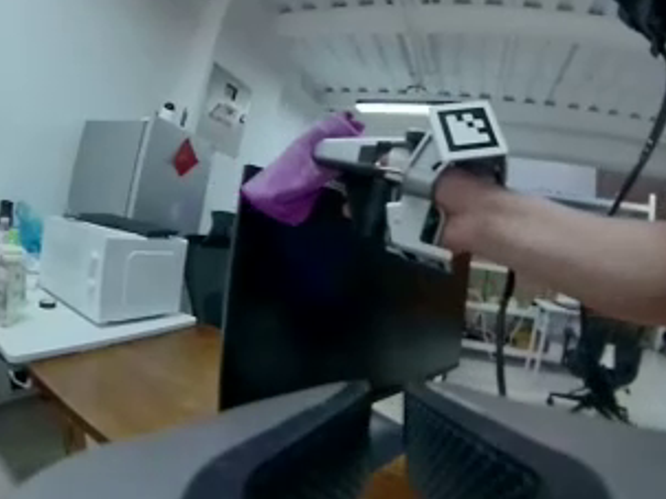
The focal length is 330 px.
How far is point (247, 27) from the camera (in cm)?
216.2
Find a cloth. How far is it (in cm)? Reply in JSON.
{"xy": [297, 168], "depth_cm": 33.1}
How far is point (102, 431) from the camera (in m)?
0.398
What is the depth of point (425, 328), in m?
0.634
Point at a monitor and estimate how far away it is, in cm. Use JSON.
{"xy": [315, 300], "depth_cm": 43.7}
